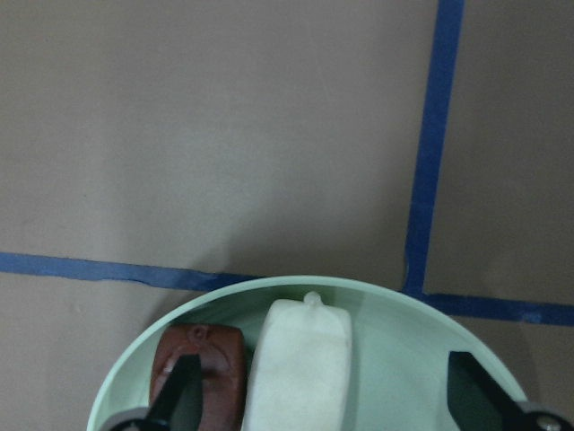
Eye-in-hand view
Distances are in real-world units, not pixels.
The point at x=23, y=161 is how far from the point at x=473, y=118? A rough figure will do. 19cm.
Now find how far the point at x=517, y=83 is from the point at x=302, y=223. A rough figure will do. 10cm.
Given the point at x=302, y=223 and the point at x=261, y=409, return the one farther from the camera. The point at x=302, y=223.
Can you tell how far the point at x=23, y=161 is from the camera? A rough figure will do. 19cm.
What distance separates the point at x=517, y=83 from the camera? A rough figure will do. 16cm.
